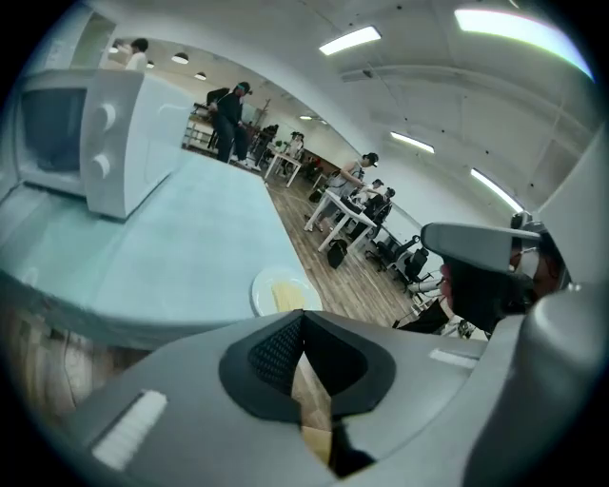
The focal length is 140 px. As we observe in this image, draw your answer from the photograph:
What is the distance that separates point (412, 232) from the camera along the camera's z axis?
3.706m

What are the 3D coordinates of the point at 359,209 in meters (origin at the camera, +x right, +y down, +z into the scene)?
(0.761, -0.423, 1.855)

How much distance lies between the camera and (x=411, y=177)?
3601 millimetres

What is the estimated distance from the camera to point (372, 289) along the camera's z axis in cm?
220.8

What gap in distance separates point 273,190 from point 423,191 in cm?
424.5

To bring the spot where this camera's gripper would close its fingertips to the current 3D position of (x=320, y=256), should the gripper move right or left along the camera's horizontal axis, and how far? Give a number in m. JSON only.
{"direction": "right", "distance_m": 0.236}

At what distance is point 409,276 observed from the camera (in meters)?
3.400

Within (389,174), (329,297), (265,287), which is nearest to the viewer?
(265,287)

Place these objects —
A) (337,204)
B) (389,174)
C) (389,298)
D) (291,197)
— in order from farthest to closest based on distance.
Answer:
(389,174) → (291,197) → (389,298) → (337,204)

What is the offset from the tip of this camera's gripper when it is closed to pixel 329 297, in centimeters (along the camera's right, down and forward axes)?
(28.7, 57.8, 141.0)

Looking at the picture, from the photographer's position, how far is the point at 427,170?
10.632 ft

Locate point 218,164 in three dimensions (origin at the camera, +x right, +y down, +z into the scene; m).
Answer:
(-0.426, -0.386, 0.610)

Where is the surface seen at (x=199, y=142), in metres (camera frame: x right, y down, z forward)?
(-2.382, -2.268, 2.476)

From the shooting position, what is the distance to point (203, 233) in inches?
10.68

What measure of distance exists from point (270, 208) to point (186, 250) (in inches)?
14.56

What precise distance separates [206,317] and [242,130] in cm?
274.8

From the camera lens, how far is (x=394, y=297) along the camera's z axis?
2481mm

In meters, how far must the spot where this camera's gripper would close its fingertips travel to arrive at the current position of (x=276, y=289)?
0.175

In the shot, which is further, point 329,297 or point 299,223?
point 299,223

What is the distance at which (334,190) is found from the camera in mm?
2165

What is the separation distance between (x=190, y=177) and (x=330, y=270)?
5.934ft

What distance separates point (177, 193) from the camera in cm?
30.0

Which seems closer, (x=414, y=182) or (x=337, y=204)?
(x=337, y=204)

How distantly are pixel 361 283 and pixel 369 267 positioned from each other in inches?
31.92

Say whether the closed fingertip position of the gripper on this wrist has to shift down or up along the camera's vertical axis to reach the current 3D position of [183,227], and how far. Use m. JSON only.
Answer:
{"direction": "up", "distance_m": 0.080}

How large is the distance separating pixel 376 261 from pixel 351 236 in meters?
0.890
